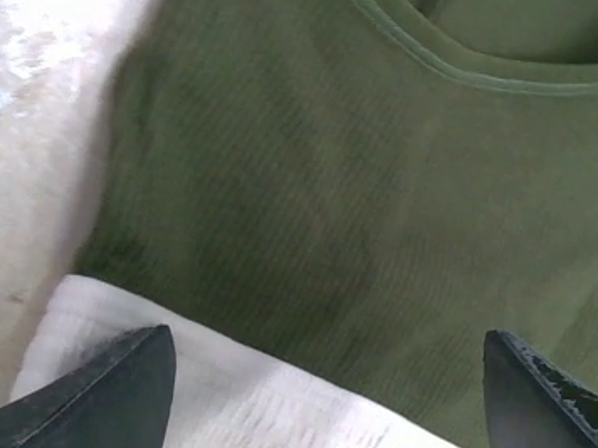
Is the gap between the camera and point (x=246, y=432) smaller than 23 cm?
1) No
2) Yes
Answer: 2
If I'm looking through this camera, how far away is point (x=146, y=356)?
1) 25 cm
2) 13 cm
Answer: 2
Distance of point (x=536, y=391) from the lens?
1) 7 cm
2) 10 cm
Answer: 2
